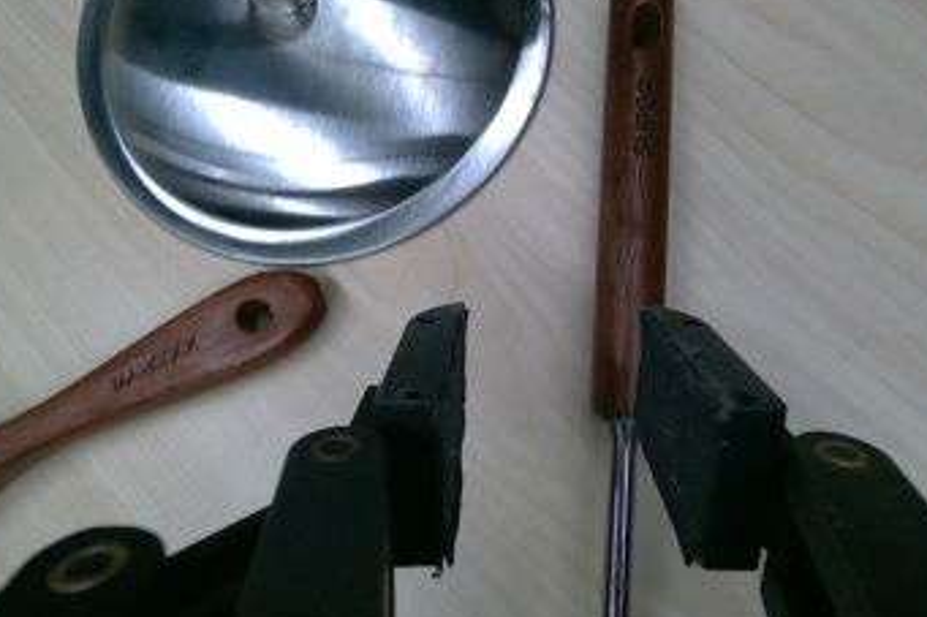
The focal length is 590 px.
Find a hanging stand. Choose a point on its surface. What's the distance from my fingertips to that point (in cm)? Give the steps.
Where the fingertips would meet: pixel (540, 341), depth ~ 11.2 cm
Hanging stand: pixel (311, 110), depth ~ 17.5 cm
Ahead = object depth - fingertip depth = 17.5 - 11.2 = 6.3 cm
Right of the fingertips ~ -6.3 cm
Down from the fingertips ~ -6.5 cm
Straight-line distance = sqrt(ahead**2 + right**2 + down**2) = sqrt(6.3**2 + (-6.3)**2 + (-6.5)**2) = 11.0 cm
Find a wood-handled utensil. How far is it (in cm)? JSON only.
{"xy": [632, 186], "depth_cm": 15.8}
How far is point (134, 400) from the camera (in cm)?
15.6
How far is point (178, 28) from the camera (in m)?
0.18
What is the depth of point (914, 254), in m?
0.16
